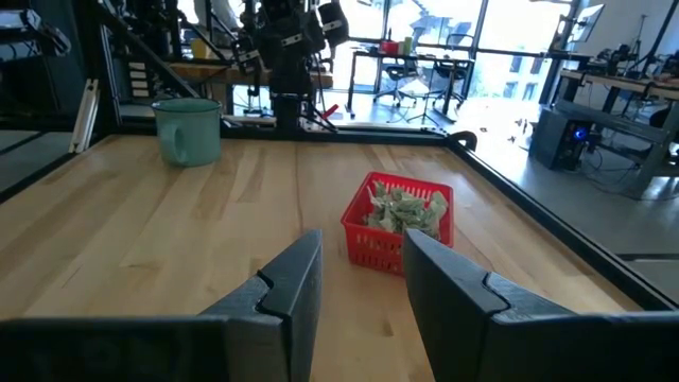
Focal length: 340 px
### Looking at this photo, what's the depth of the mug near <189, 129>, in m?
0.549

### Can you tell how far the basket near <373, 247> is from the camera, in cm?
35.7

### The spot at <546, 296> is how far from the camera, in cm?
35.7

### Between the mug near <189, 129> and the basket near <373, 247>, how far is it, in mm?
369

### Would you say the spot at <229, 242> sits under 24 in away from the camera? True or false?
true

